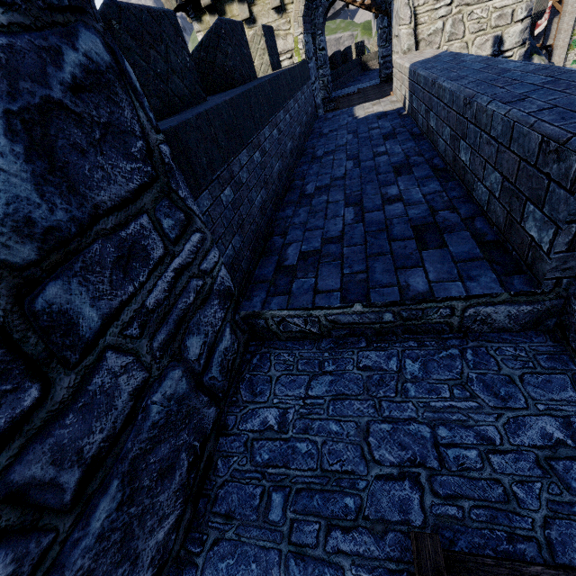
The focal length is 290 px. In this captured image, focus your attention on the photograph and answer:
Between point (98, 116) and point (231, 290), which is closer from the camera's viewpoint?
point (98, 116)

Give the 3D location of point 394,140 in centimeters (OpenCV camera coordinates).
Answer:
(222, -307, 600)

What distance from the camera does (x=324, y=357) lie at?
9.29 ft

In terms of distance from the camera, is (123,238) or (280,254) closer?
(123,238)

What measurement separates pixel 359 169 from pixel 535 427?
4.53 metres

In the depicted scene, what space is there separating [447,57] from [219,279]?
703 centimetres

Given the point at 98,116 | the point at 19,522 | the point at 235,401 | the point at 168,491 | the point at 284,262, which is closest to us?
the point at 19,522

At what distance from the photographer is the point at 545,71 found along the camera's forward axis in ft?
10.3

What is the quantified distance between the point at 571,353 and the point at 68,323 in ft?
11.1

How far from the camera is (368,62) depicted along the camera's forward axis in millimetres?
23422

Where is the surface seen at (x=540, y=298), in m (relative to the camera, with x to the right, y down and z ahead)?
(1.99, 0.08, 2.27)

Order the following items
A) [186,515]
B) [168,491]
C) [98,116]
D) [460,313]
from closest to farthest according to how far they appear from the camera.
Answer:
[98,116]
[168,491]
[186,515]
[460,313]

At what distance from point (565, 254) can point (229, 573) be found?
3072mm

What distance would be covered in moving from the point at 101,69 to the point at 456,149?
4.05 meters

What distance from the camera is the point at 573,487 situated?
1.69 m

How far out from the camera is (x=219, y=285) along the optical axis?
2.68m

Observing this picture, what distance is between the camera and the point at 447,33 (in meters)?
8.51

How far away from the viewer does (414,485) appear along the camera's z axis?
6.20 feet

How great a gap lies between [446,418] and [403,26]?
10.9 metres

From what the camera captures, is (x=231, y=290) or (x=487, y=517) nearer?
(x=487, y=517)

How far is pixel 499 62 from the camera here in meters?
4.18

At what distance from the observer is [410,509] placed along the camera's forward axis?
1803 mm

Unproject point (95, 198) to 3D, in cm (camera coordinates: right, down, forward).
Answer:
(-103, -48, 154)
